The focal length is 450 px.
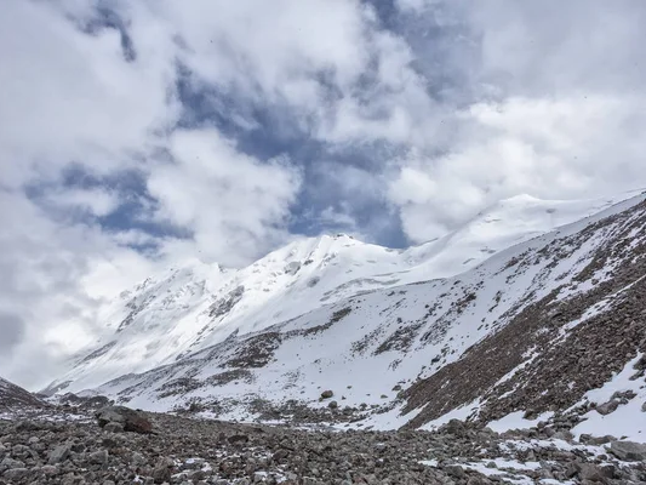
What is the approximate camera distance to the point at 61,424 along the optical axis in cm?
1416

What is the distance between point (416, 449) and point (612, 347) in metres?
11.0

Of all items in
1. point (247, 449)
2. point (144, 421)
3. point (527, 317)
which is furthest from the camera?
point (527, 317)

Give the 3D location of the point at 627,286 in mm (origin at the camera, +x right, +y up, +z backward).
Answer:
(17089, -2495, -24773)

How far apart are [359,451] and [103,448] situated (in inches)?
252

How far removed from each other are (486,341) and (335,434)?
24756 millimetres

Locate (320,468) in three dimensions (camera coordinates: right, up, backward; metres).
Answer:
(-0.05, -4.92, -9.71)

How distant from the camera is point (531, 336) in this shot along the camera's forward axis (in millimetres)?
28169

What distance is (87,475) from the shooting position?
840 centimetres

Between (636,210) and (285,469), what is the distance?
51.0m

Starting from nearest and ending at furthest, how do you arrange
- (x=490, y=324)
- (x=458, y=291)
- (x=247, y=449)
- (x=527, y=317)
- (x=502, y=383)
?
(x=247, y=449)
(x=502, y=383)
(x=527, y=317)
(x=490, y=324)
(x=458, y=291)

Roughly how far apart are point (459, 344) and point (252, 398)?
92.3ft

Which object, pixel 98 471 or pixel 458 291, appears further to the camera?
pixel 458 291

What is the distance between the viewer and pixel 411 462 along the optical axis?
10618 mm

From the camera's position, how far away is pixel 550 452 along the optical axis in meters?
11.2

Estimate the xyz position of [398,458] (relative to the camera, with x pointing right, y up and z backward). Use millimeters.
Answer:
(1886, -5424, -11153)

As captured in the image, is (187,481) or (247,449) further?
(247,449)

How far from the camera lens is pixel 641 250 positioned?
30.1m

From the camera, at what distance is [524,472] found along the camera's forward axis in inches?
387

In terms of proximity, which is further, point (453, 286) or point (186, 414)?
point (453, 286)

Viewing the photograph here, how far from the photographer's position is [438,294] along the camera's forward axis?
79.1 meters

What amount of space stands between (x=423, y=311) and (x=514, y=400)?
55.0 metres

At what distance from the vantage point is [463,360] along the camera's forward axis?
1510 inches
